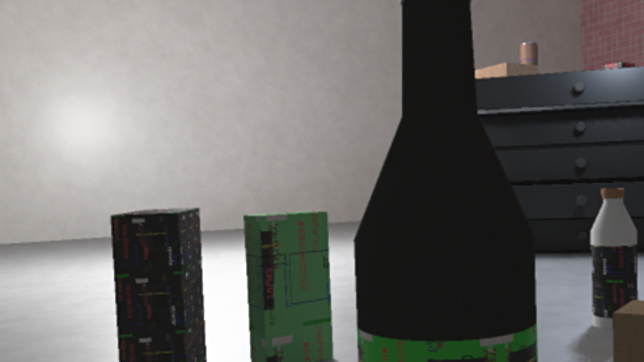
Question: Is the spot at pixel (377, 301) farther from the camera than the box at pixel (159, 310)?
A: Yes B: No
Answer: B: No

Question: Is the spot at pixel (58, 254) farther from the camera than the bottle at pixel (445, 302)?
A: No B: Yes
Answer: B: Yes

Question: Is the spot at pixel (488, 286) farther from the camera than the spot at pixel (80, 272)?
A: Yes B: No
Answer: B: No

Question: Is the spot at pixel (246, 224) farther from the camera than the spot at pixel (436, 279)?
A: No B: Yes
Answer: B: Yes

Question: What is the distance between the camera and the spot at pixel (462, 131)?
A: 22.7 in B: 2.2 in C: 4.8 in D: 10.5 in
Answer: D: 10.5 in

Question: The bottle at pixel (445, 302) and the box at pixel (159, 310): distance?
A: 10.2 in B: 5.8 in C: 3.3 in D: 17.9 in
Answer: D: 17.9 in

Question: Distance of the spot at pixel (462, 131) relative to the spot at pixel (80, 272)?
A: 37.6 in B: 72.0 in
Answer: B: 72.0 in

